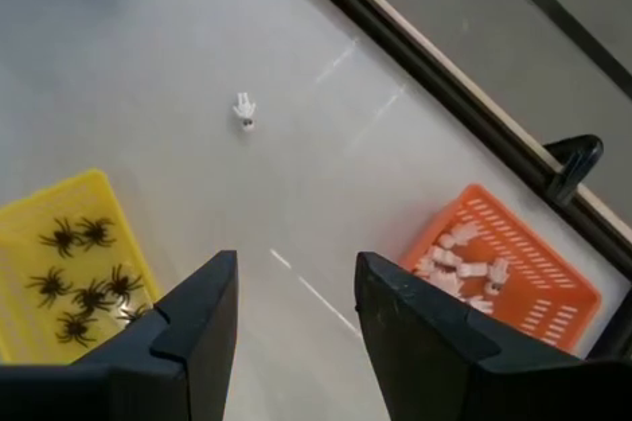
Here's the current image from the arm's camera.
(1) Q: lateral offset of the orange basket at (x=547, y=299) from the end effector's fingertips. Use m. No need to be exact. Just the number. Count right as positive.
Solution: 0.25
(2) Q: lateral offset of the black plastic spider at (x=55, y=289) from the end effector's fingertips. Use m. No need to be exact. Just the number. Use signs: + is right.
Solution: -0.18
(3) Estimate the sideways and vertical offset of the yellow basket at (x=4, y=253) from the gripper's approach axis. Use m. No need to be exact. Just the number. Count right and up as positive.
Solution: (-0.22, -0.10)
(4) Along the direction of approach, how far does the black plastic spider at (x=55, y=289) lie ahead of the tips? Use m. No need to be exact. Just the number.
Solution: 0.21
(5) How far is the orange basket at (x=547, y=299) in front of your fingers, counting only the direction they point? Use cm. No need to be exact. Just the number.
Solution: 25
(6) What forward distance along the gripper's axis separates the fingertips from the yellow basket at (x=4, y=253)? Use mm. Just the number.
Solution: 210
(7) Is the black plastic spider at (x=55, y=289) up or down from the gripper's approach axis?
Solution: down
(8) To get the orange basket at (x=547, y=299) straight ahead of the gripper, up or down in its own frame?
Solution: down
